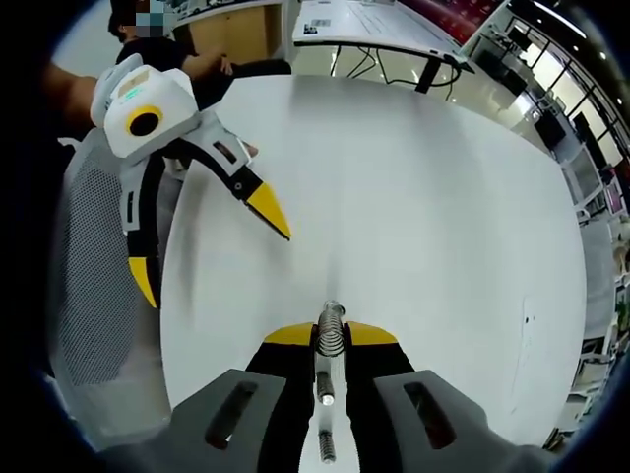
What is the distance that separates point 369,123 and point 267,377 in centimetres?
34.7

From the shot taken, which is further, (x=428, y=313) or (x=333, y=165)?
(x=333, y=165)

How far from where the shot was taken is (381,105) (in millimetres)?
322

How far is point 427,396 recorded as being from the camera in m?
0.042

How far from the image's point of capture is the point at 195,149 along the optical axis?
138 millimetres

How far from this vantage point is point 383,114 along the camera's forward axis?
12.33 inches

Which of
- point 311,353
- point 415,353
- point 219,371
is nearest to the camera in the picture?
point 311,353

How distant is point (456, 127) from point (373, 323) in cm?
40.4

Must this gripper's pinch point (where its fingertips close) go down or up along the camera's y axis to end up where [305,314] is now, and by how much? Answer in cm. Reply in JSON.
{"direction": "down", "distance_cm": 2.6}

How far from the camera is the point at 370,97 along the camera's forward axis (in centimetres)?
32.8

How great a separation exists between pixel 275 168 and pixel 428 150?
245 mm

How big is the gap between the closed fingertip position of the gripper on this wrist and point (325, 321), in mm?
9

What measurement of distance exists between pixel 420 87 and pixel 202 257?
2.017 ft

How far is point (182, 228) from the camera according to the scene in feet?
0.748

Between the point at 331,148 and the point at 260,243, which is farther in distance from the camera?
the point at 331,148

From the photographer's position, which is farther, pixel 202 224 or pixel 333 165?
pixel 333 165

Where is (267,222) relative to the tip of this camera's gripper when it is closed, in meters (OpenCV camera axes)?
(-0.049, -0.070, 0.038)

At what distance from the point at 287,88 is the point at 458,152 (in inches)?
13.31

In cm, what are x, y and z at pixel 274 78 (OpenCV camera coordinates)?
(-10.1, -31.5, 33.4)

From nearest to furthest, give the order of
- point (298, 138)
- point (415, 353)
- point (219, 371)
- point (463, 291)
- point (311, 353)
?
point (311, 353), point (219, 371), point (415, 353), point (463, 291), point (298, 138)

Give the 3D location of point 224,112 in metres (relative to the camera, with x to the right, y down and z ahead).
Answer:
(-0.174, -0.211, 0.295)

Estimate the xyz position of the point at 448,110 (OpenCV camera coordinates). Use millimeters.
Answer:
(278, -271, 346)

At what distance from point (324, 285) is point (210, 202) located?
178 millimetres

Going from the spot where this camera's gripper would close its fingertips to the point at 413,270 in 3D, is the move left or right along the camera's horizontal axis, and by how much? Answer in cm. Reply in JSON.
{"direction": "right", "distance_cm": 10.5}

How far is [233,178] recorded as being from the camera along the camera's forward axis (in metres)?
0.149

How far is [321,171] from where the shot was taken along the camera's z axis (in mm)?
265

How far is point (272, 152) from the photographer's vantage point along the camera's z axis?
10.65 inches
